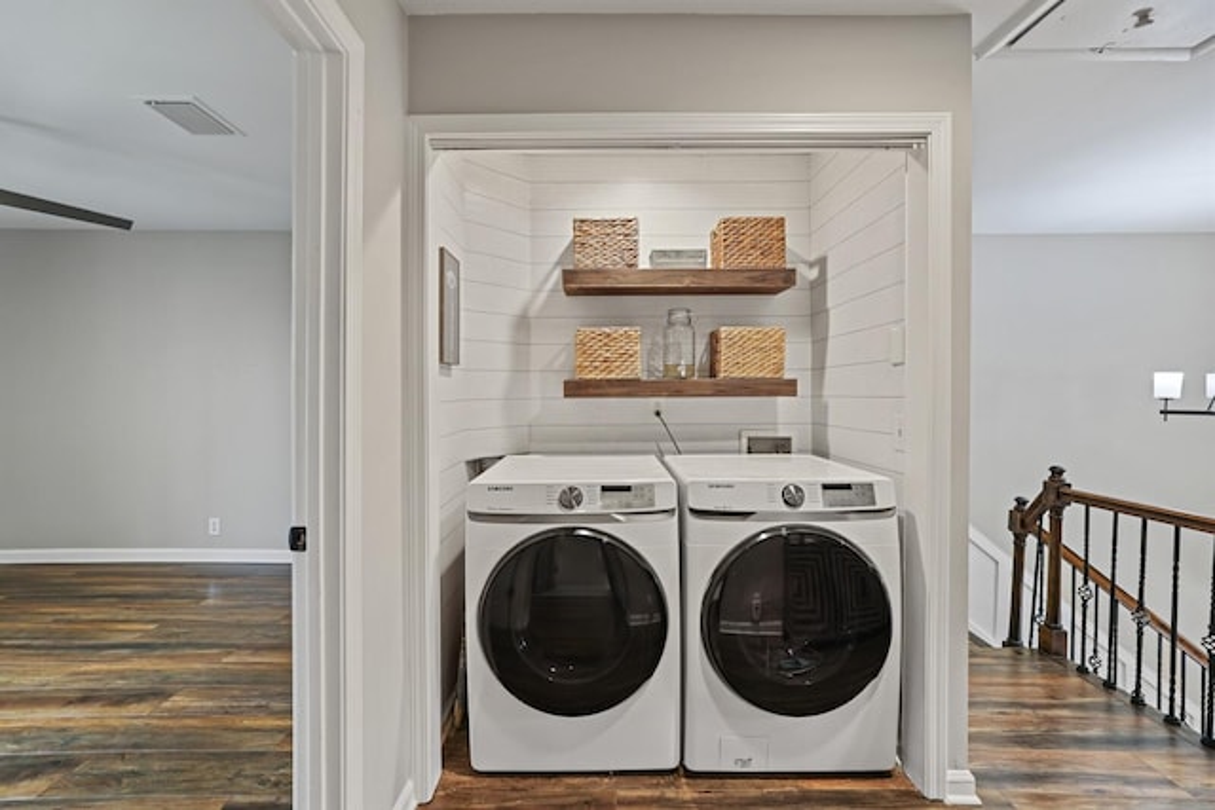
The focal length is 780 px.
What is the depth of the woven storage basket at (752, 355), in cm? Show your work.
Endpoints: (709, 352), (786, 352)
Real size ≈ 32.2 cm
Size in the image = 786 − 709 = 77 px
Depth = focal length × real size ÷ size in the image = 780 × 32.2 ÷ 77 = 326.2 cm
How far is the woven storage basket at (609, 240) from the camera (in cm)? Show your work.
Endpoints: (571, 243), (639, 243)
Real size ≈ 28.2 cm
Size in the image = 639 − 571 = 68 px
Depth = focal length × real size ÷ size in the image = 780 × 28.2 ÷ 68 = 323.5 cm
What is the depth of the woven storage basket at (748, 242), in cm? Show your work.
Endpoints: (709, 244), (786, 243)
Real size ≈ 32.3 cm
Size in the image = √((786 − 709)² + (244 − 243)²) = 77 px
Depth = focal length × real size ÷ size in the image = 780 × 32.3 ÷ 77 = 327.2 cm
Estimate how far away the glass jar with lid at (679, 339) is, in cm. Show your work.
Endpoints: (680, 308), (678, 379)
Real size ≈ 31.4 cm
Size in the image = √((680 − 678)² + (379 − 308)²) = 71 px
Depth = focal length × real size ÷ size in the image = 780 × 31.4 ÷ 71 = 345.0 cm
